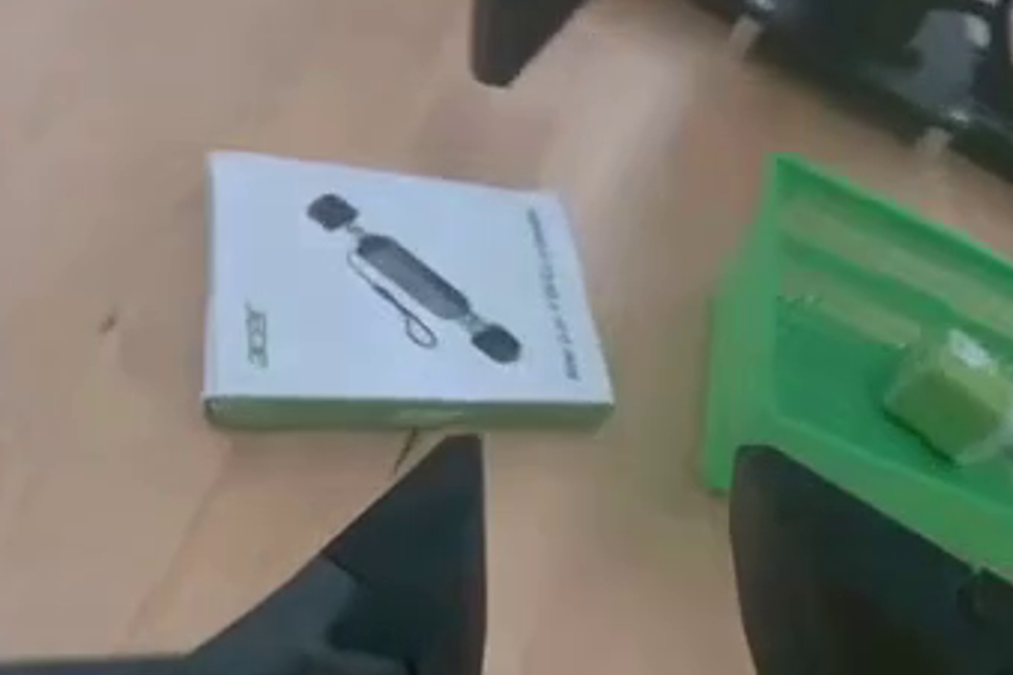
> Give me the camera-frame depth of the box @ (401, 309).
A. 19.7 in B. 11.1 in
B. 11.1 in
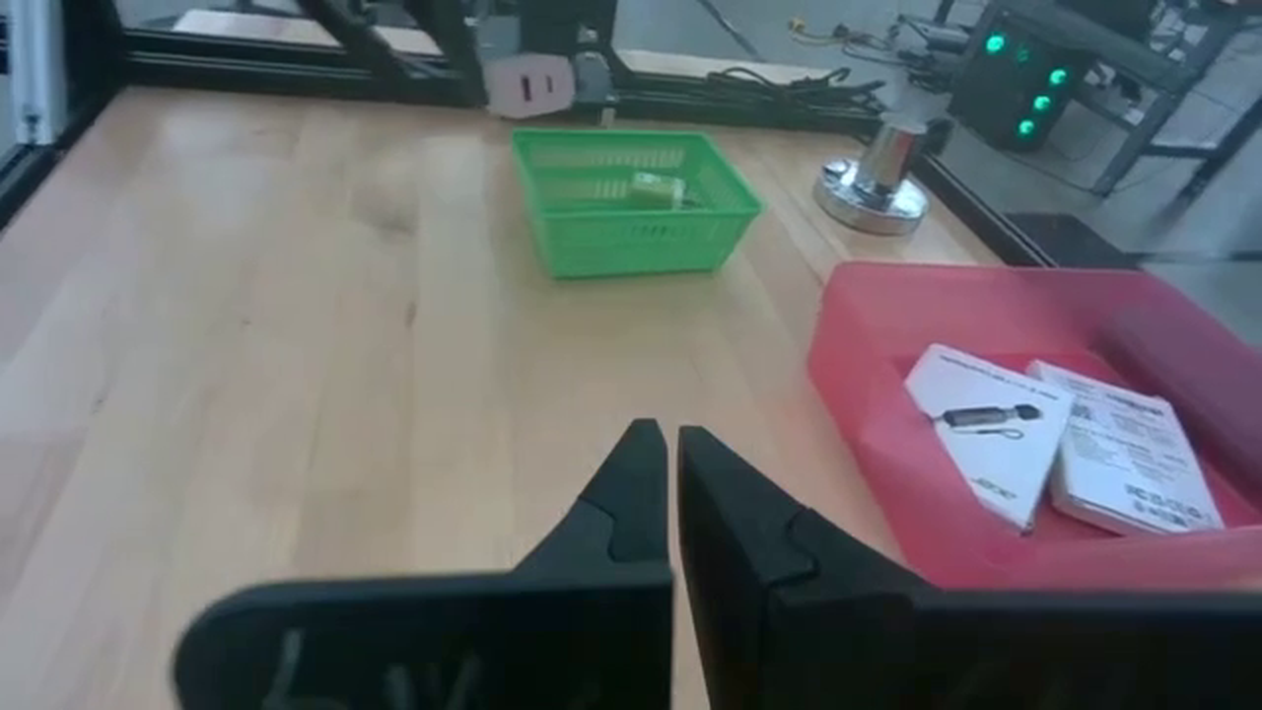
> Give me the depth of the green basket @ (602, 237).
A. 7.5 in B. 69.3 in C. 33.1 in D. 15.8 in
D. 15.8 in
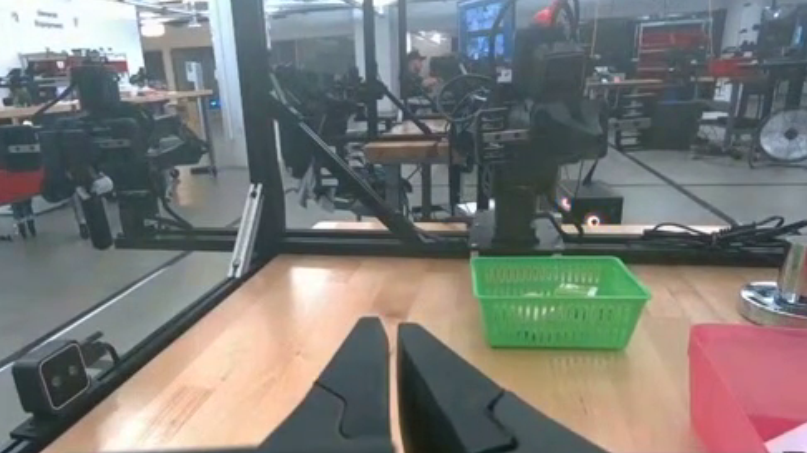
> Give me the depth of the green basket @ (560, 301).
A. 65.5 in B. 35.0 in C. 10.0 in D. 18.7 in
D. 18.7 in
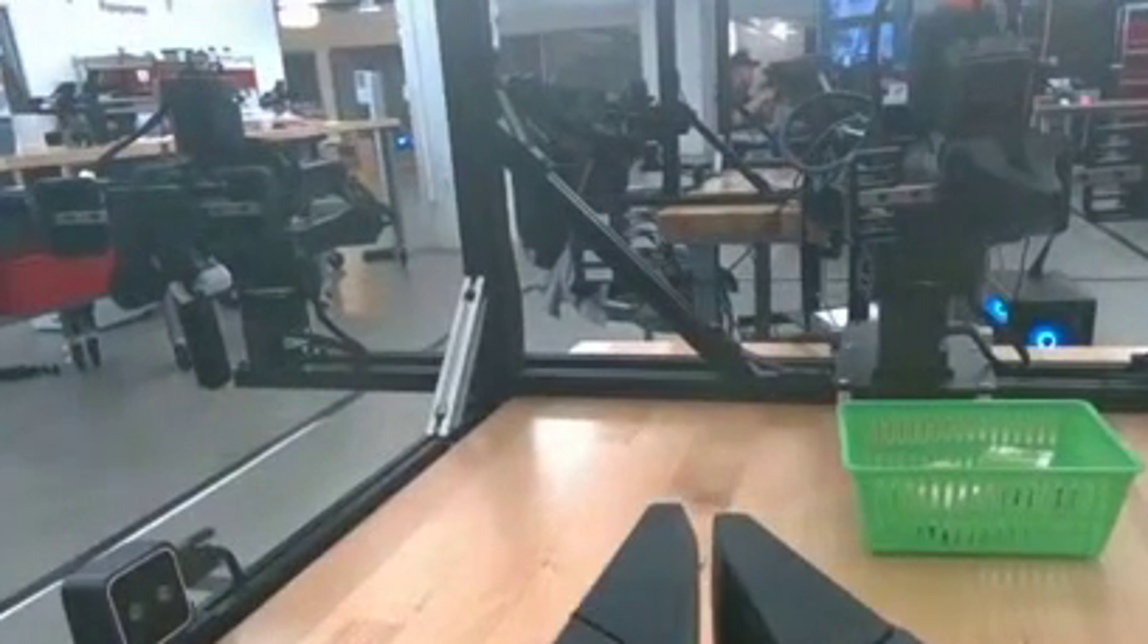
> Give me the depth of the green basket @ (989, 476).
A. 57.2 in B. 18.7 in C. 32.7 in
B. 18.7 in
